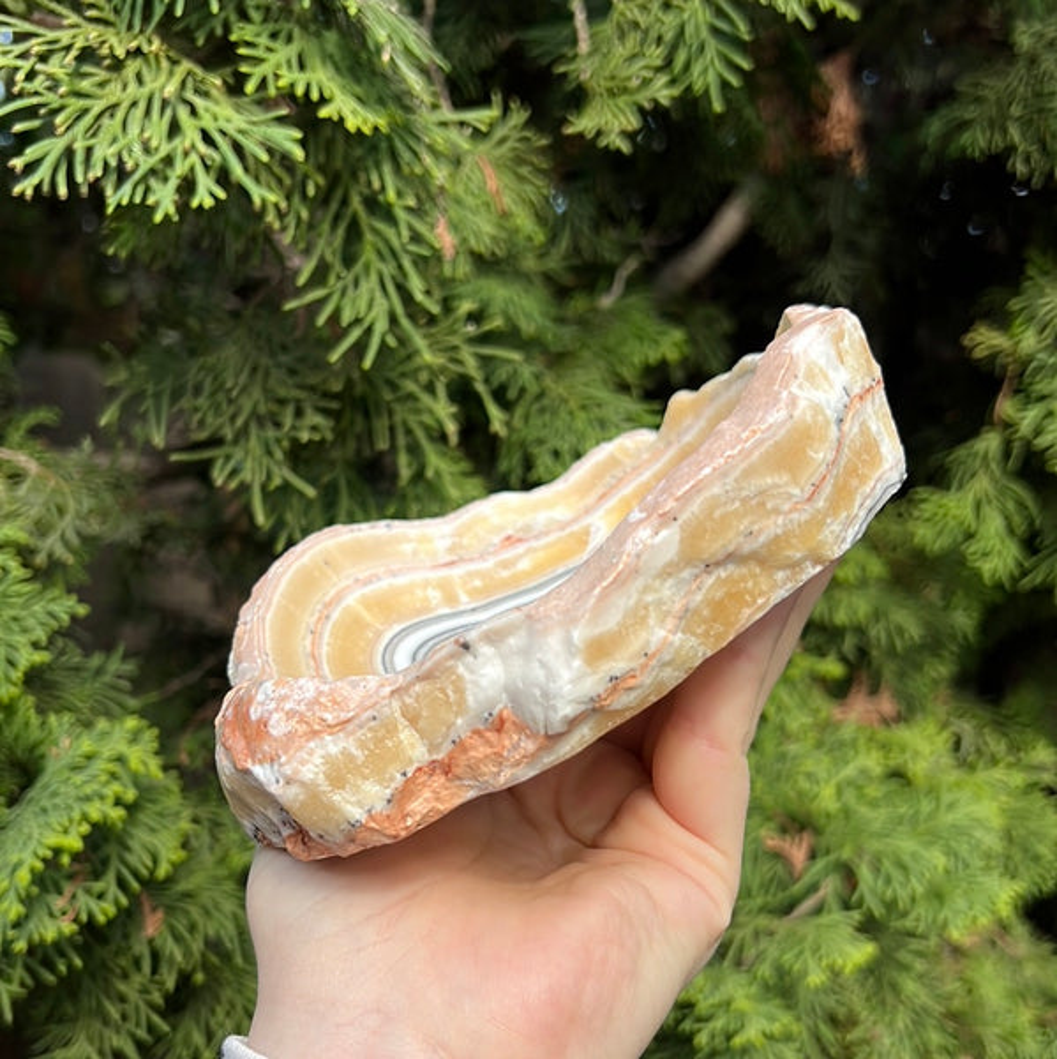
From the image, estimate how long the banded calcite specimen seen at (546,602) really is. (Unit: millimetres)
around 135 millimetres
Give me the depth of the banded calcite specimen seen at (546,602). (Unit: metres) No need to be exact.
I'd estimate 0.26 metres.
